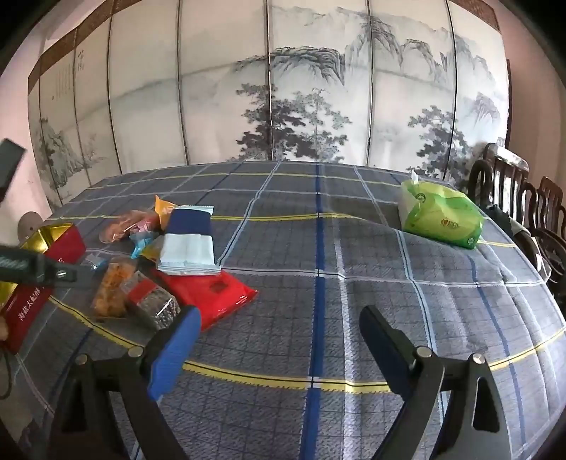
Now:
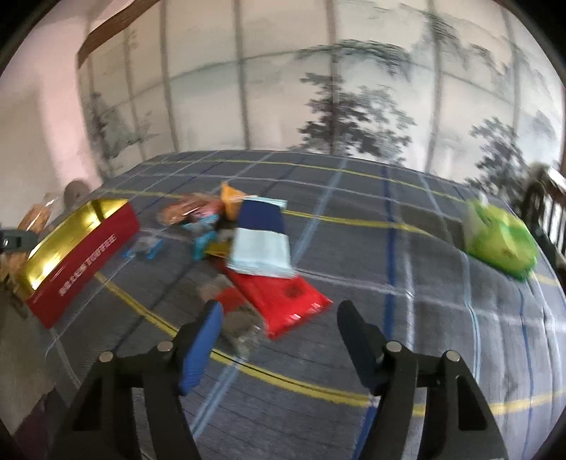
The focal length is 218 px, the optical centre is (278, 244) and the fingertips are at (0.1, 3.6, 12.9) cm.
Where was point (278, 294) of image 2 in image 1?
[205, 291]
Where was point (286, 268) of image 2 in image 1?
[211, 265]
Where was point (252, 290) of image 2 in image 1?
[181, 290]
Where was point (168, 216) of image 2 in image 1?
[109, 234]
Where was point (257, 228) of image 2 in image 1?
[184, 232]
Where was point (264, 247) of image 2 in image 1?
[189, 248]
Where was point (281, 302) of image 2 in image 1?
[208, 297]
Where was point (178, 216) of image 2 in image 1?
[118, 233]
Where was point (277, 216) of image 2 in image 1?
[205, 221]
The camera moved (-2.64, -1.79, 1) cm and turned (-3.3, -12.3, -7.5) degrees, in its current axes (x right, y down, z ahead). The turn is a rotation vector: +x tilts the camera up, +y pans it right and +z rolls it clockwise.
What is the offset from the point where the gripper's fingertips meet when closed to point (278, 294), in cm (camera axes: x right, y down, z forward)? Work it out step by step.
Match in image 1: (205, 291)
Lens distortion: too large to triangulate
Depth by eye ≈ 17.4 cm
Right of the camera = (x - centre x) × depth / focal length = (278 - 278) × 17.4 / 218 = 0.0 cm
Down from the camera = (y - centre y) × depth / focal length = (294 - 244) × 17.4 / 218 = 4.0 cm
Offset = (right, down, depth) - fingertips = (0.0, 4.0, 17.4) - (0.1, 3.6, 12.9) = (-0.1, 0.4, 4.5) cm
Between the fingers? no
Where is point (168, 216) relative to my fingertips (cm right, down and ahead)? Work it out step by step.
Match in image 1: (109, 234)
Lens distortion: too large to triangulate
Depth by eye ≈ 29.9 cm
Right of the camera ≈ -16.8 cm
Down from the camera ≈ -4.3 cm
Offset = (right, down, depth) - fingertips = (-16.8, -4.3, 29.9) - (0.1, 3.6, 12.9) = (-16.9, -7.9, 17.0) cm
Between the fingers? no
